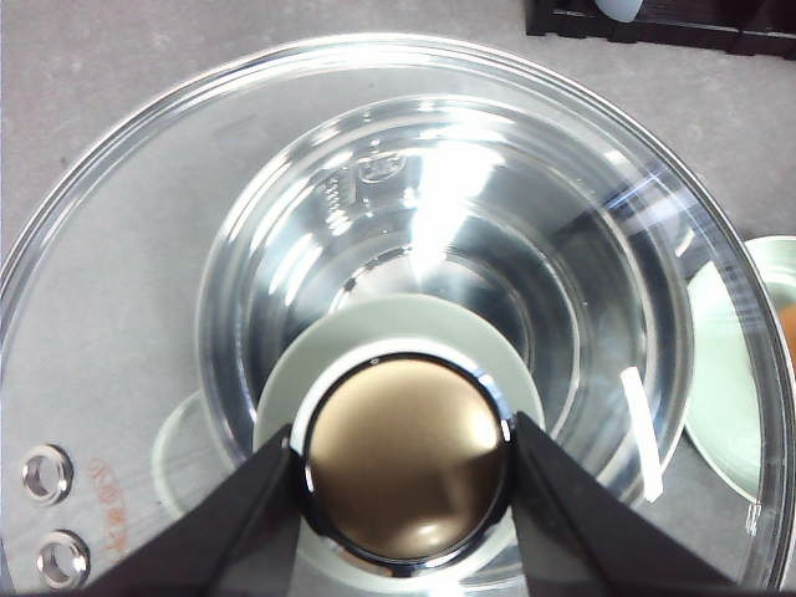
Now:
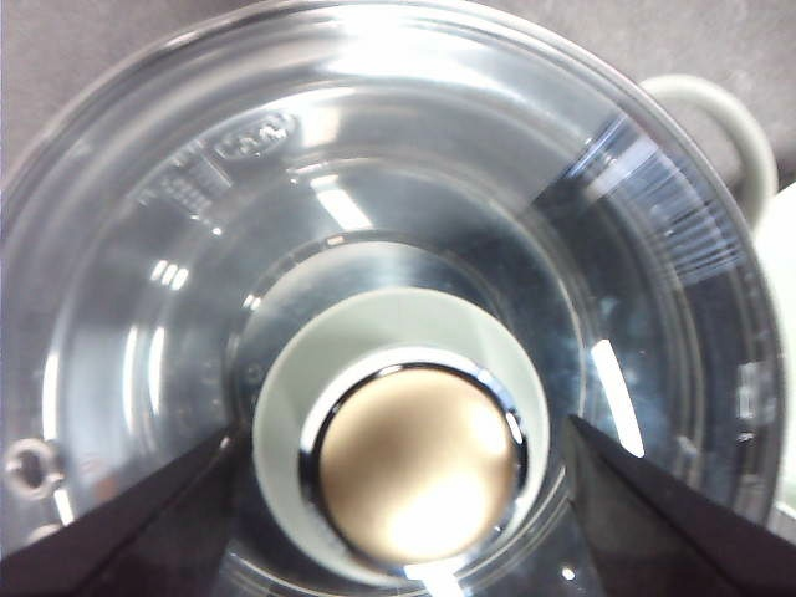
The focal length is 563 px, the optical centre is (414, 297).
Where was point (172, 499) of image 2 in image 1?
on the gripper
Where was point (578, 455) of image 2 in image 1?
on the gripper
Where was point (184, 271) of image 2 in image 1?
[322, 246]
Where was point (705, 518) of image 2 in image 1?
on the gripper
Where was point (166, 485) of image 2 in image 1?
on the gripper
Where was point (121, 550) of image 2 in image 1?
on the gripper
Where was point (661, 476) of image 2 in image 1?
on the gripper
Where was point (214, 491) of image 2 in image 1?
on the gripper
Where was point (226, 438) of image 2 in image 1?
on the gripper
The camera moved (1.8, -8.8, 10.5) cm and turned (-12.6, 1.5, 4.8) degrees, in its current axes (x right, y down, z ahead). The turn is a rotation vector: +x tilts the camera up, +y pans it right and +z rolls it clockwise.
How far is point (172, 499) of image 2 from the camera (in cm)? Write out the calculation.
Same point in image 1: it moves with the camera, so can't triangulate
Depth ≈ 9.0 cm
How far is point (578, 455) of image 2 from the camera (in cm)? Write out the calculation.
Same point in image 1: it moves with the camera, so can't triangulate
Depth ≈ 11.2 cm
